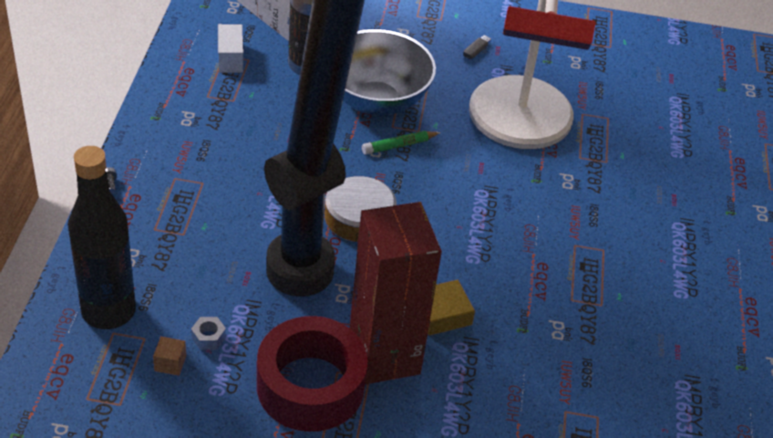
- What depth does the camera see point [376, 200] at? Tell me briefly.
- Point [376, 200] sits about 1.45 meters away.
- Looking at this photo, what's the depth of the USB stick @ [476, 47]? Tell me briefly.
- Close to 1.71 meters.
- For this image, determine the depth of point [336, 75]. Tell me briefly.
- Estimated at 1.14 meters.
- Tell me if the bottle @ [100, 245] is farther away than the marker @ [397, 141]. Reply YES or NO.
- NO
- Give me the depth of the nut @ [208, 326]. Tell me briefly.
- It's roughly 1.33 meters from the lens.
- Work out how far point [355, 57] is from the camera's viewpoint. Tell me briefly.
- Depth: 1.65 meters.
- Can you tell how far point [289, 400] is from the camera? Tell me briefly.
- 1.22 meters, roughly.
